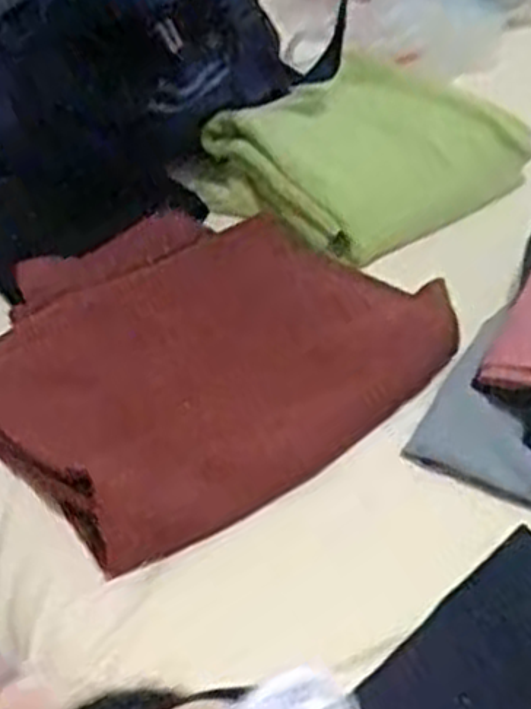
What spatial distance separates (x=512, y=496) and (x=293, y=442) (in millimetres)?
138

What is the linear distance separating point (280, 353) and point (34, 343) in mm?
165

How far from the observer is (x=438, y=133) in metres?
0.93

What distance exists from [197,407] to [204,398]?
0.01m

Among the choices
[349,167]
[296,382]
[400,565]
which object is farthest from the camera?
[349,167]

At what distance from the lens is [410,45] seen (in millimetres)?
1027

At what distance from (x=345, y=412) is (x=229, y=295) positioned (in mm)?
126

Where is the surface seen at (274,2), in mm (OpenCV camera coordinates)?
(10, -357, 1121)

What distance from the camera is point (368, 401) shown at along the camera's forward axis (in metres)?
0.73

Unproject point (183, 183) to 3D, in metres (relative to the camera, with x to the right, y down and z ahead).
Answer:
(-0.066, -0.137, 0.887)

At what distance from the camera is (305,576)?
65.9 centimetres

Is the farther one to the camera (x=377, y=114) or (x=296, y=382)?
(x=377, y=114)

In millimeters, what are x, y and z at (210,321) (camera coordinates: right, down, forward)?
(-38, -23, 766)

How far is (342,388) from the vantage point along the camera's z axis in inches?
28.91

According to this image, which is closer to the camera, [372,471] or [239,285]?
[372,471]

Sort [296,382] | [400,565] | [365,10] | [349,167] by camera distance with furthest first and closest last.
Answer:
[365,10]
[349,167]
[296,382]
[400,565]

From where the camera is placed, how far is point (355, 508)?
0.67 m

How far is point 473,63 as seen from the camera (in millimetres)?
1053

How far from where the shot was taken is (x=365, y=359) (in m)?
0.75

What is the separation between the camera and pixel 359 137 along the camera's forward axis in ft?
2.95

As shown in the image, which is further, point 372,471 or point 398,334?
point 398,334

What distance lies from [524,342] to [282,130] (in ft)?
0.98
